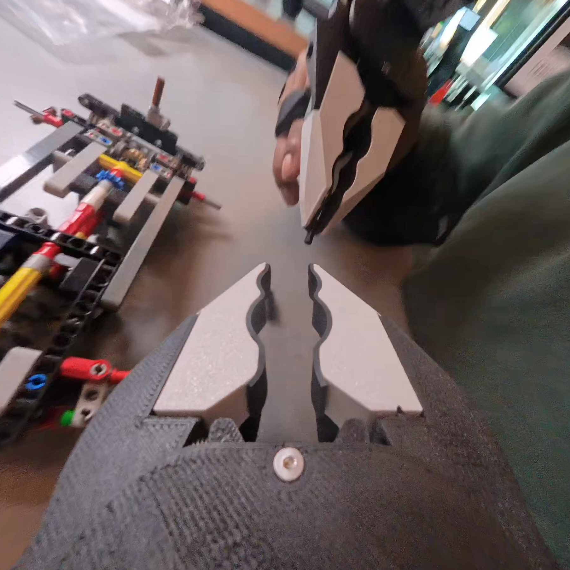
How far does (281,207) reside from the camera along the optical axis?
0.28 metres

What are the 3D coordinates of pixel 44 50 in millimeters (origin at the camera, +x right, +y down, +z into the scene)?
(-251, -247, 278)

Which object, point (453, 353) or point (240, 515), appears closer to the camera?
point (240, 515)

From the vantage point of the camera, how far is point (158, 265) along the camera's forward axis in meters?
0.19

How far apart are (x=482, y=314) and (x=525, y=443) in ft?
0.30

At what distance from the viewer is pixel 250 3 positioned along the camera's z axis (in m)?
0.46

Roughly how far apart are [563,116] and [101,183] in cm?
37.7

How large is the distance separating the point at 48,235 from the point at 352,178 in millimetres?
165

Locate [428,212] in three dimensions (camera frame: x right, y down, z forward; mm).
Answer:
(206, -104, 358)

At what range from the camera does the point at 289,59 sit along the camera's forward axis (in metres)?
0.51

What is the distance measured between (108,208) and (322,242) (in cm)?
18.9

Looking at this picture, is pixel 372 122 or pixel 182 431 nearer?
pixel 182 431

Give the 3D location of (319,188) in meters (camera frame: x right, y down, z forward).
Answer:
(0.021, -0.057, 0.149)

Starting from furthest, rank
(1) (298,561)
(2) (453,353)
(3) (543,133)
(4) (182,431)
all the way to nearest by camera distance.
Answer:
(3) (543,133) → (2) (453,353) → (4) (182,431) → (1) (298,561)

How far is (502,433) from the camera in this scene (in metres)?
0.17

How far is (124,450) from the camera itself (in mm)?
56

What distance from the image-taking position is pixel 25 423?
3.45 inches

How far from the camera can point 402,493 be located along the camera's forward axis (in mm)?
45

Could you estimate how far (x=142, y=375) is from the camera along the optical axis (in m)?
0.07

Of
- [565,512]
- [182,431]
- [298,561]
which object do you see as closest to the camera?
[298,561]

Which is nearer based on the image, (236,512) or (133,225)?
(236,512)

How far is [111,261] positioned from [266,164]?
24.2 centimetres

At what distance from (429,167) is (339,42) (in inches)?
8.84
